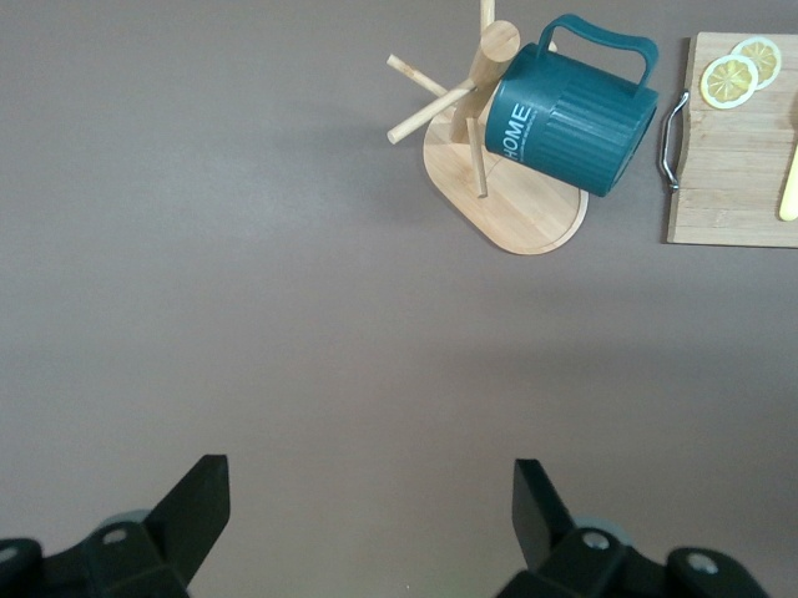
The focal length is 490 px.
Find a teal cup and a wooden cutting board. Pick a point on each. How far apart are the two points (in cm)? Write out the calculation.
Teal cup: pixel (571, 121), depth ≈ 32.3 cm
Wooden cutting board: pixel (738, 150), depth ≈ 56.4 cm
Offset across the image ≈ 28.8 cm
Depth offset = 56.4 − 32.3 = 24.1 cm
Total distance = √(offset across the image² + depth offset²) = √(28.8² + 24.1²) = 37.6 cm
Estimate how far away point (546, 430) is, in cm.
63.4
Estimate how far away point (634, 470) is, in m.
0.64
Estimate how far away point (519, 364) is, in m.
0.62
